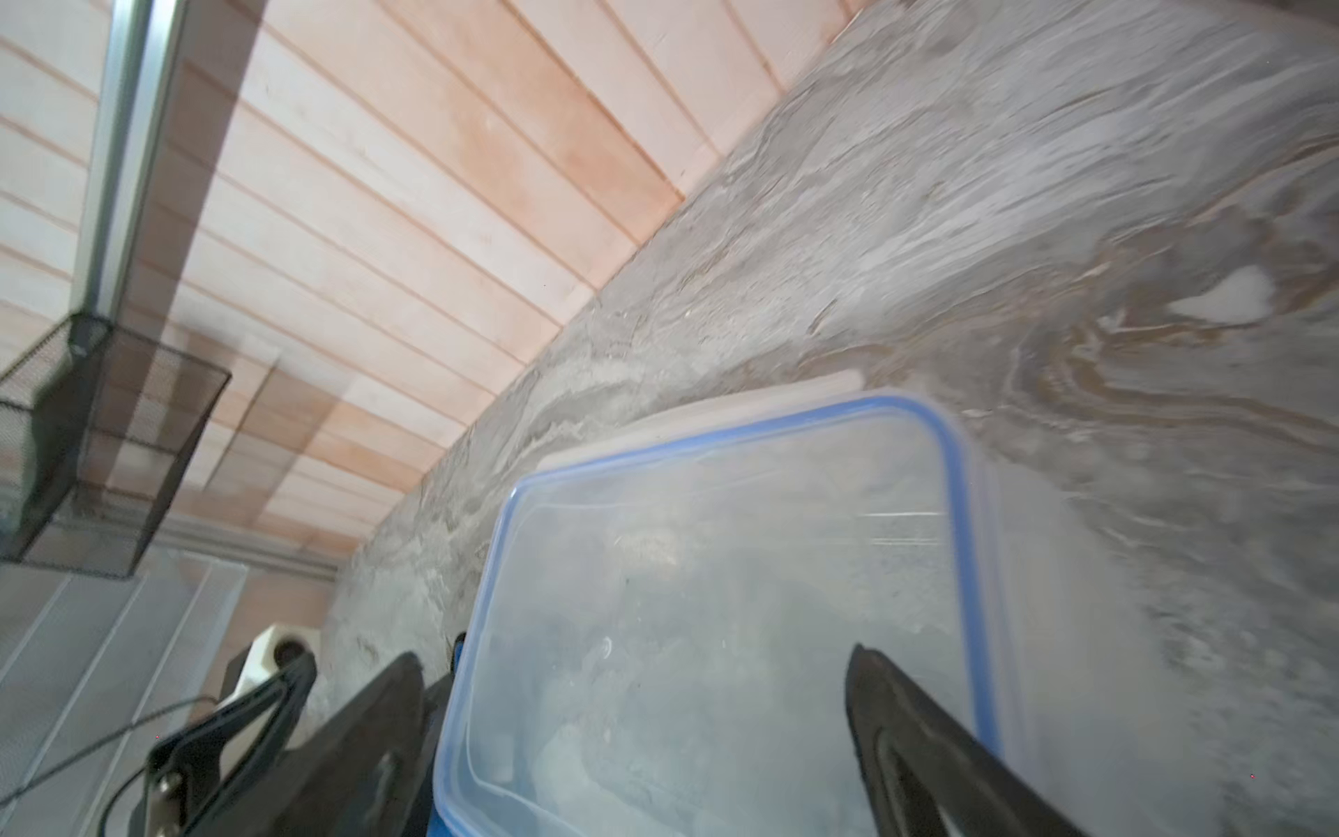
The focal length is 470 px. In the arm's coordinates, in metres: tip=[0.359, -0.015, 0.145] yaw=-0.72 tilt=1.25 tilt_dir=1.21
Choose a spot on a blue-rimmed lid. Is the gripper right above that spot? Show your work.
Blue-rimmed lid: pixel (694, 570)
Going straight down, the gripper lands at: (918, 727)
Gap right in the picture ≈ -0.101 m
Gap up in the picture ≈ 0.079 m
Picture right, in the arm's axes = (cos(yaw), sin(yaw)) = (cos(-0.72), sin(-0.72)) = (0.752, -0.659)
Picture up, in the arm's axes = (-sin(yaw), cos(yaw)) = (0.659, 0.752)
Move = gap right × picture right + gap up × picture up = -0.101 × (0.752, -0.659) + 0.079 × (0.659, 0.752) = (-0.024, 0.126) m
Goal = tip + move = (0.359, -0.015) + (-0.024, 0.126) = (0.335, 0.111) m
Distance to move = √((-0.024)² + 0.126²) = 0.128 m
Lined up (within 0.02 m)? 0.128 ≥ 0.02, so no
